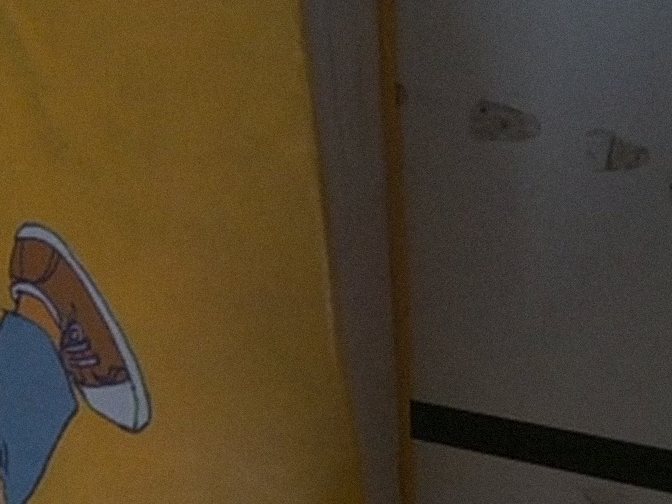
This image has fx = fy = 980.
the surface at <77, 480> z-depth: 10.0cm
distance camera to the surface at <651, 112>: 7.9cm
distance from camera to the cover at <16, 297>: 10.0cm
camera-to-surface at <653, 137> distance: 8.0cm
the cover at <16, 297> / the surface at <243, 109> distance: 3.6cm
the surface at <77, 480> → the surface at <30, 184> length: 3.1cm
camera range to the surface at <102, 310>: 9.3cm
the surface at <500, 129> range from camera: 8.6cm
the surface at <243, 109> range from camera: 8.0cm
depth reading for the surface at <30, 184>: 9.5cm
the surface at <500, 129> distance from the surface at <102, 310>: 4.1cm
